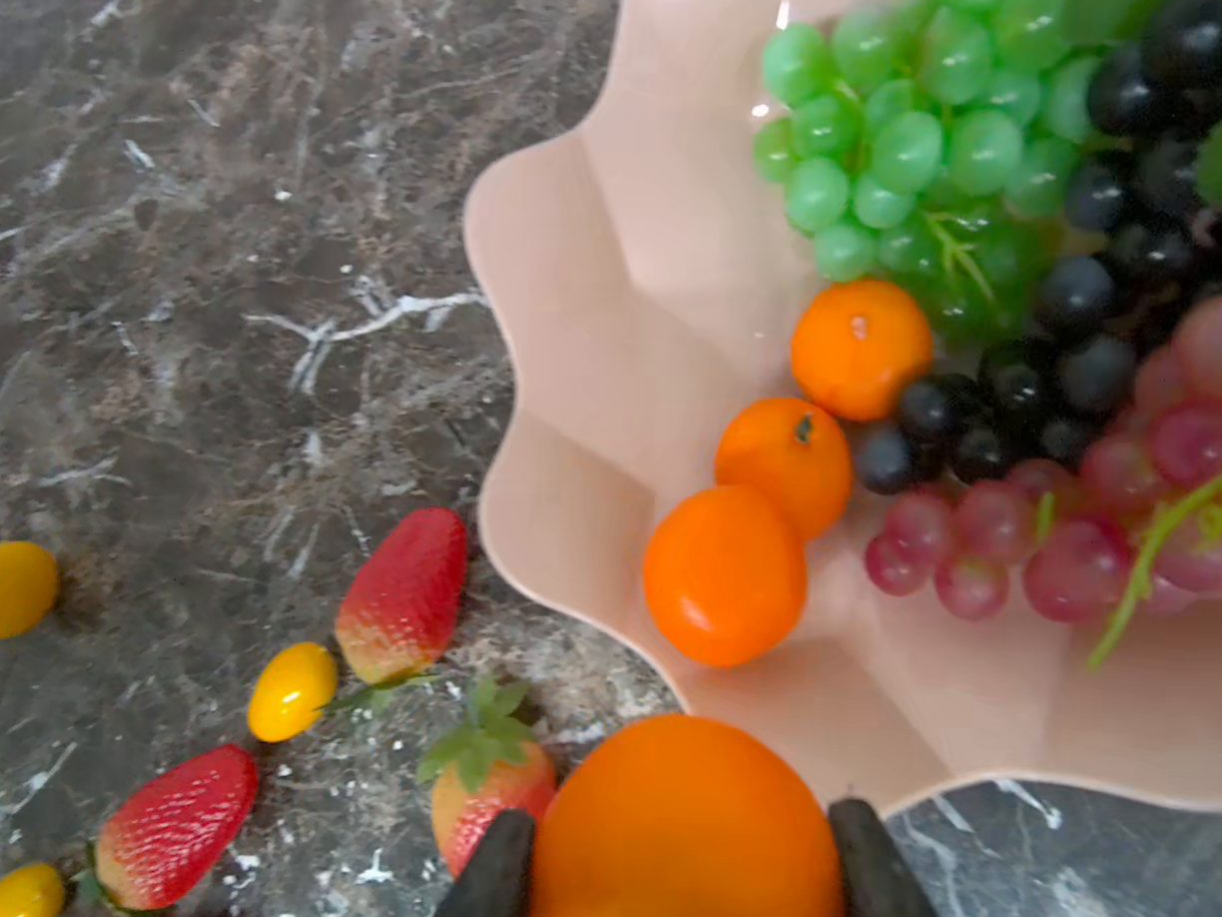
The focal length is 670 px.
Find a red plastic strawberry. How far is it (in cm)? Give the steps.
Position in the image: (403, 595)
Opposite edges: (359, 571), (455, 620)
Apparent size = sqrt((455 - 359)**2 + (620 - 571)**2) = 108 px
Actual size ~ 3.7 cm
Depth = focal length * actual size / apparent size = 670 * 3.7 / 108 = 23.0 cm
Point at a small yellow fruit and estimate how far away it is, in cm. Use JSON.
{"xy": [298, 682], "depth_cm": 24.5}
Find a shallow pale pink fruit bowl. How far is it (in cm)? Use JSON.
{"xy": [643, 267], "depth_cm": 23.1}
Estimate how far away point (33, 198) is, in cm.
36.6
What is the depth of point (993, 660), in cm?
17.6
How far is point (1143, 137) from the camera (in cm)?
15.2
